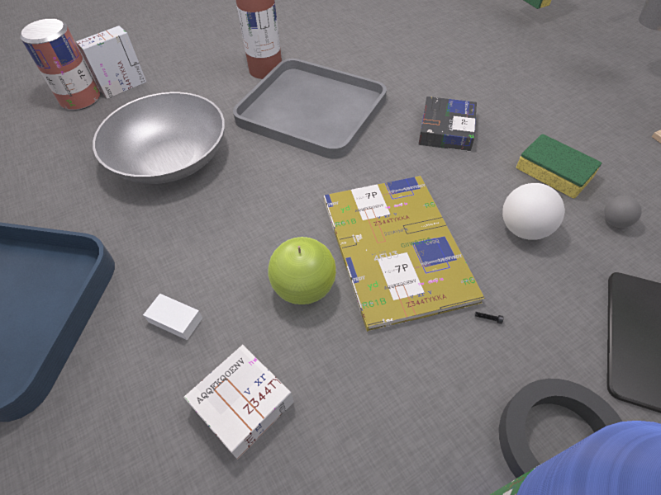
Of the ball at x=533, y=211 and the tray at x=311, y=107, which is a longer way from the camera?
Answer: tray
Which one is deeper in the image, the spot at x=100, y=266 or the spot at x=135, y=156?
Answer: spot at x=135, y=156
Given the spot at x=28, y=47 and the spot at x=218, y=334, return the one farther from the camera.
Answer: spot at x=28, y=47
